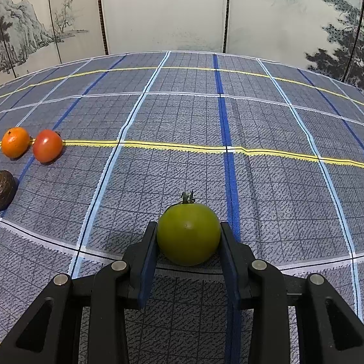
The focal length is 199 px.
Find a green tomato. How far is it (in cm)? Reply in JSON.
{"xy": [188, 234], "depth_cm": 9.6}
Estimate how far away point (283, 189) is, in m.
0.148
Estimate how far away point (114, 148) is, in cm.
17.9
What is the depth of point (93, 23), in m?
0.585
